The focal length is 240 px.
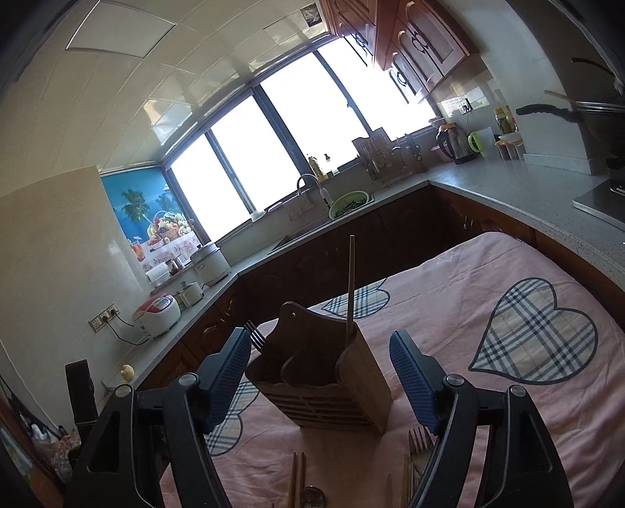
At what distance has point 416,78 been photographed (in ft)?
3.410

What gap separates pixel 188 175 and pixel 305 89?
1524 millimetres

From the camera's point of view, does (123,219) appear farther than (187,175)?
No

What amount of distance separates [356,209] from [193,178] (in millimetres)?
1880

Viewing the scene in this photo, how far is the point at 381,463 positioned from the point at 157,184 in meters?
2.788

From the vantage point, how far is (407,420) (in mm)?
243

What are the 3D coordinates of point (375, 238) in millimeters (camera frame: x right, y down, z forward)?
(356, -177, 1421)

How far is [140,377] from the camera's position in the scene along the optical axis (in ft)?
2.540

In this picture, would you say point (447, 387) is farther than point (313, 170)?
No

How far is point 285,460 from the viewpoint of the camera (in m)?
0.265

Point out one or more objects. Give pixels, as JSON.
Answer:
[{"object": "wooden utensil holder", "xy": [324, 383]}]

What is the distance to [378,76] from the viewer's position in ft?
5.126

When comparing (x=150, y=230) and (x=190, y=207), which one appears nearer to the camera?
(x=150, y=230)

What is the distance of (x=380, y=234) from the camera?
1.406 meters

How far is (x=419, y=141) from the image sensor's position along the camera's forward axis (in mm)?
1509

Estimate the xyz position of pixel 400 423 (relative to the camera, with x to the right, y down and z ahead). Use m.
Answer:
(0.107, 0.198, 0.245)

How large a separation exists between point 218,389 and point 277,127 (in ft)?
7.499

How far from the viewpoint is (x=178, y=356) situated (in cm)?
102.0
